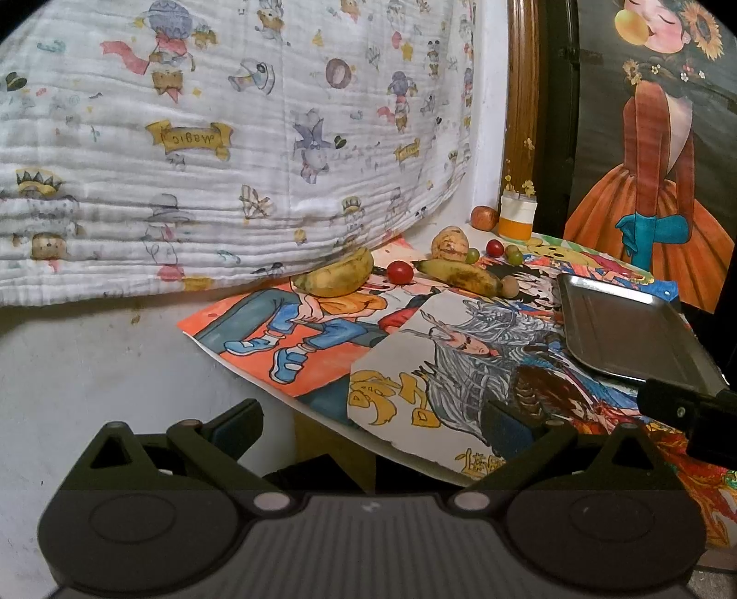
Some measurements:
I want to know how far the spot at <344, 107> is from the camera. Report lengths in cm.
approximately 31.7 centimeters
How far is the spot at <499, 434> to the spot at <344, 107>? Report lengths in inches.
approximately 13.6 inches
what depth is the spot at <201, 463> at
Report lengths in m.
approximately 0.069 meters
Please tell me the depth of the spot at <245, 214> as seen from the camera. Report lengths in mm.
approximately 277 millimeters
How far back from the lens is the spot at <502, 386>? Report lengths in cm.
approximately 23.0 centimeters
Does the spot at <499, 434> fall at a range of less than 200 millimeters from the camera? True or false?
true
